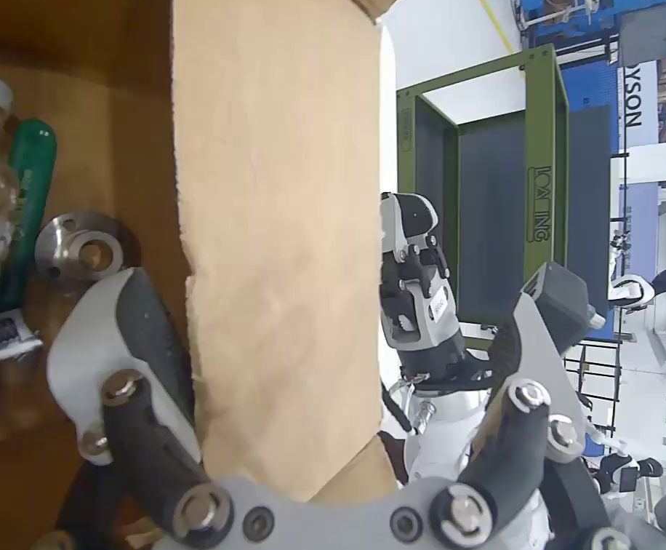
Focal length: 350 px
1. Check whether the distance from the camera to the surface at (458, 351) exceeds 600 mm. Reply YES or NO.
NO
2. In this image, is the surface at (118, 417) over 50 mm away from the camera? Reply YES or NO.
YES
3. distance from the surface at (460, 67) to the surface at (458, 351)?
around 2764 mm
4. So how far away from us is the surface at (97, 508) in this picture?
around 70 mm
